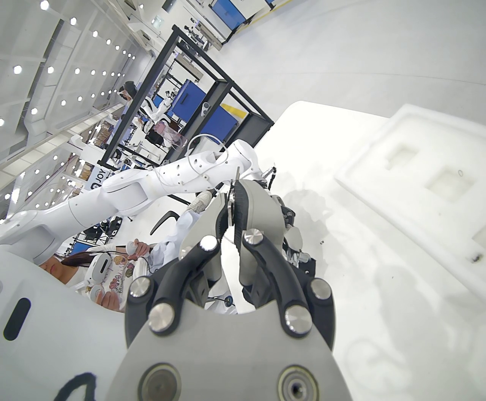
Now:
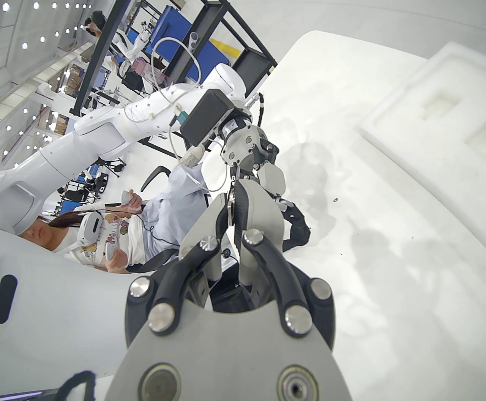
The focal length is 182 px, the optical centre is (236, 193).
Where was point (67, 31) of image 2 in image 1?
[102, 93]
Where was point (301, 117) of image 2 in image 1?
[291, 169]
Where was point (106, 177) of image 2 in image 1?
[120, 221]
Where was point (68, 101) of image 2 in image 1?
[96, 151]
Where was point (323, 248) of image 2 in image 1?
hidden
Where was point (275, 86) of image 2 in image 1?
[271, 143]
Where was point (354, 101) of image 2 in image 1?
[333, 155]
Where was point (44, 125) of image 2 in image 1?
[70, 171]
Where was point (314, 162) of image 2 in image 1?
[303, 207]
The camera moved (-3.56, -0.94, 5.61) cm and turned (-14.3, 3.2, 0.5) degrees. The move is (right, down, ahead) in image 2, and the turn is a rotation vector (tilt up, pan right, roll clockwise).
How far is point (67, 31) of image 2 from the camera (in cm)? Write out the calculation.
Same point in image 1: (102, 93)
Lens distortion: too large to triangulate
Estimated depth ~ 434.6 cm
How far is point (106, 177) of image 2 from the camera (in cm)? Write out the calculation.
Same point in image 1: (120, 221)
Lens distortion: small
Without the rotation = (120, 221) rotated by (14.3, -3.2, -0.5) degrees = (106, 177)
Shift in x = 106 - 106 = 0 px, too small to triangulate
Estimated depth ~ 435.3 cm
